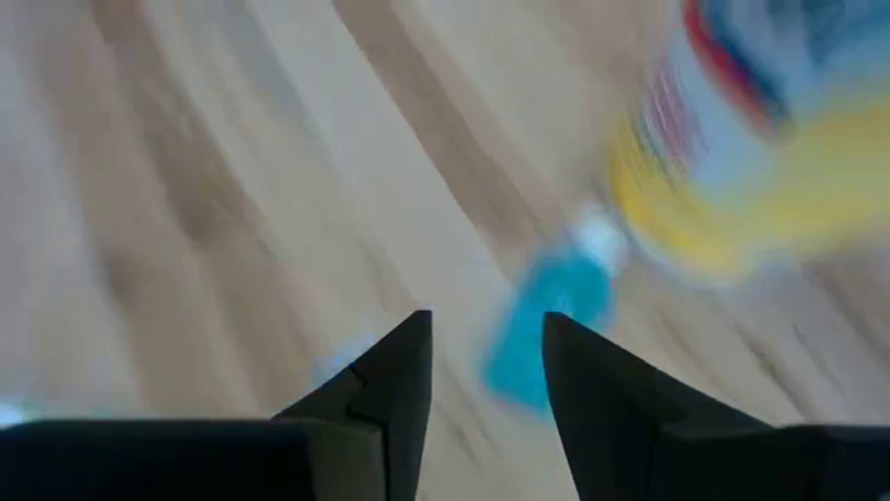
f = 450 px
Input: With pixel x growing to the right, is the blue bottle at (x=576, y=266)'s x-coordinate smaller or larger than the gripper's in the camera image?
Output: Larger
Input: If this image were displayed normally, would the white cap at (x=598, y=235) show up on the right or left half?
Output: Right
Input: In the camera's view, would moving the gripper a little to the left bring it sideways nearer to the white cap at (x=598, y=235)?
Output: No
